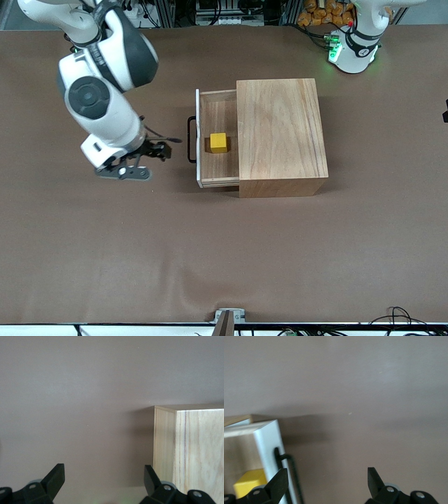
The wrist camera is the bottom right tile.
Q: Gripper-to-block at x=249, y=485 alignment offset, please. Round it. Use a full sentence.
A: Along its own axes, the gripper should go toward the block at x=249, y=485 by 17 cm left and 9 cm down.
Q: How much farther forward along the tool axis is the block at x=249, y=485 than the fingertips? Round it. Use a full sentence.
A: Looking down the gripper's axis, the fingertips are behind the block at x=249, y=485 by 11 cm.
